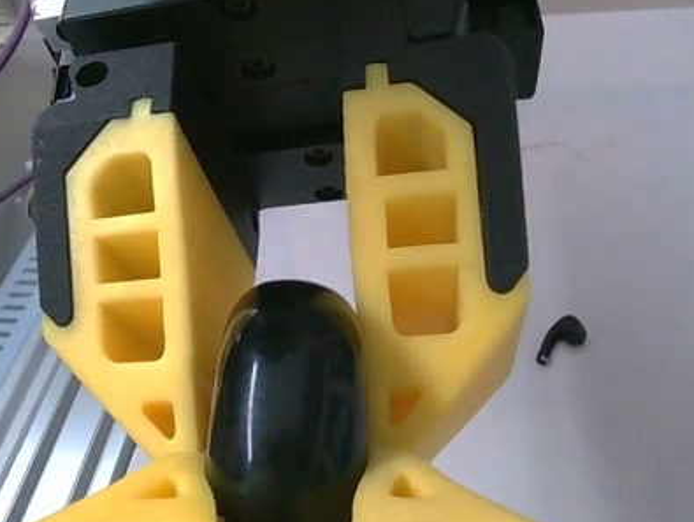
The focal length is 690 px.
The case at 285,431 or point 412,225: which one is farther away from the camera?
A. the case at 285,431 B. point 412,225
B. point 412,225
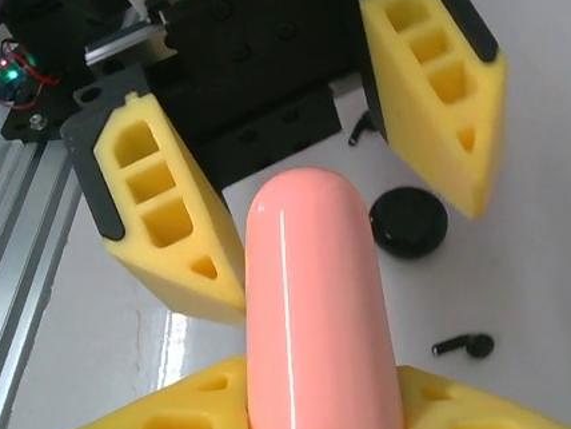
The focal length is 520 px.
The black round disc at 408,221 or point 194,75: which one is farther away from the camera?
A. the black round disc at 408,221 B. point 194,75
A. the black round disc at 408,221
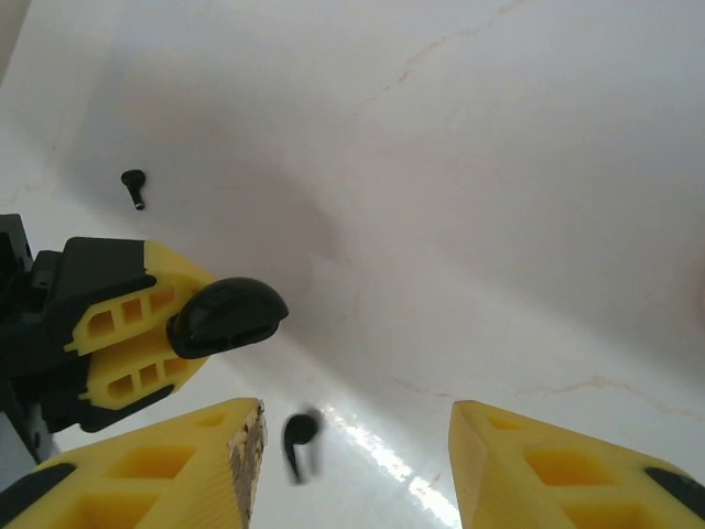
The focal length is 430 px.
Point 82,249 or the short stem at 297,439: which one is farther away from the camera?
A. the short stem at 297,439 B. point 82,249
A. the short stem at 297,439
